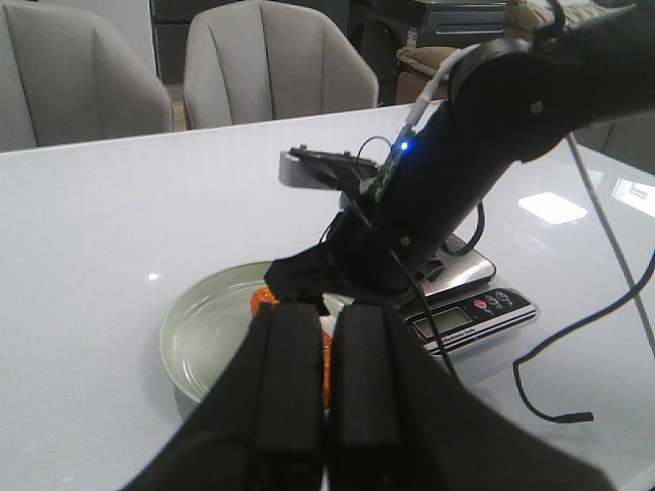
[request] what's the real distance the scale near column 471, row 301 to the plate near column 210, row 328
Measure in cm.
[reply] 25.1 centimeters
[request] Compare pixel column 634, row 203 with the scale near column 471, row 301: which one is closer to the camera?
[reply] The scale near column 471, row 301
[request] Estimate the camera's range to pixel column 197, row 121. Measure in cm.
[reply] 109.3 centimeters
[request] Which one is more distant from the lens: the plate near column 210, row 328 or pixel column 639, row 73?
[reply] The plate near column 210, row 328
[request] Which of these is closer to the viewer: pixel column 311, row 353 or pixel column 214, row 119?
[reply] Pixel column 311, row 353
[request] Range to pixel column 104, row 94? Measure in cm.
[reply] 103.1 centimeters
